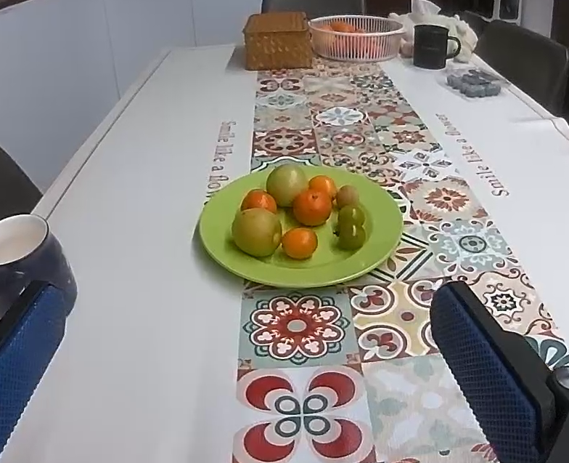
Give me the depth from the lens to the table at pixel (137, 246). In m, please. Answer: 0.487
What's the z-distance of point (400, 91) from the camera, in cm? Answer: 86.2
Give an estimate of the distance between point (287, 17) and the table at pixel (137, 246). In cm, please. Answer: 85.9
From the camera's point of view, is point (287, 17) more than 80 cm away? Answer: Yes
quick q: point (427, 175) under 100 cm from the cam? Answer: Yes
